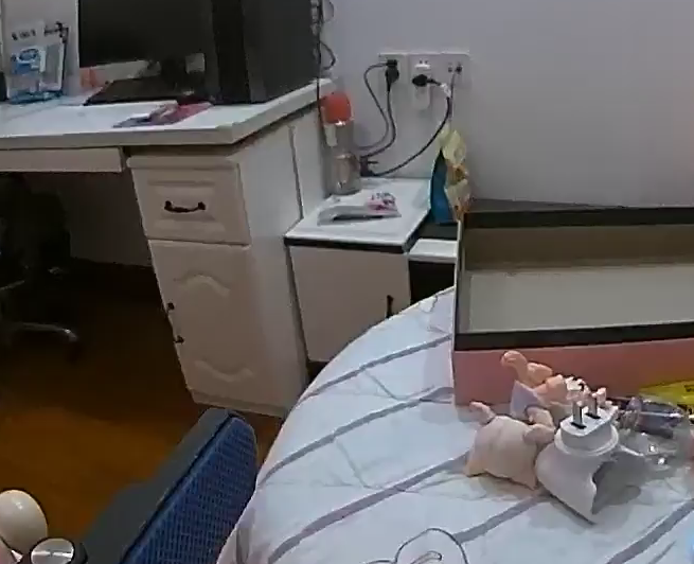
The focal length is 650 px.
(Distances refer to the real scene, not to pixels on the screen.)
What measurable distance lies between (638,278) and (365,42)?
1260 mm

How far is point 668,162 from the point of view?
4.821 ft

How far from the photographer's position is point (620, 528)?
13.01 inches

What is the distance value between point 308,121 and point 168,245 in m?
0.456

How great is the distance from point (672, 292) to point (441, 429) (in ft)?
0.916

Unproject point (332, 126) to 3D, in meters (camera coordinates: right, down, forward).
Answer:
(-0.045, -0.390, 1.636)

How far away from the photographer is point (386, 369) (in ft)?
1.675

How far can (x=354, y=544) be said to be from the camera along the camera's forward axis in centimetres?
35.3

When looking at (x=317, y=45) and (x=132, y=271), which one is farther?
(x=132, y=271)

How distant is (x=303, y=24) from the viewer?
156.8 centimetres

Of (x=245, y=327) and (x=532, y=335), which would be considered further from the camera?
(x=245, y=327)

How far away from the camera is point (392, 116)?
1692 mm

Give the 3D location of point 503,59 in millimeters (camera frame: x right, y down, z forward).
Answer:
(377, -554, 1527)

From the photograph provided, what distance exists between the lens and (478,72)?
1.568m

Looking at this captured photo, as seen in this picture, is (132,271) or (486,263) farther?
(132,271)

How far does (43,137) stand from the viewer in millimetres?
1496

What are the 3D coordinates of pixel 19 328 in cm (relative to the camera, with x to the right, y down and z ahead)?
(-109.2, 16.7, 195.8)

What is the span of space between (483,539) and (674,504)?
11.6 cm

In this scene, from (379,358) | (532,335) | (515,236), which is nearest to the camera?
(532,335)

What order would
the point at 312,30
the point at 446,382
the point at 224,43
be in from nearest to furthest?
the point at 446,382
the point at 224,43
the point at 312,30

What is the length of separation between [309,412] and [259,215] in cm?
99.1

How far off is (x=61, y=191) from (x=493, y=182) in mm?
1606

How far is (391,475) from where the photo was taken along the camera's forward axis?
40.1 cm
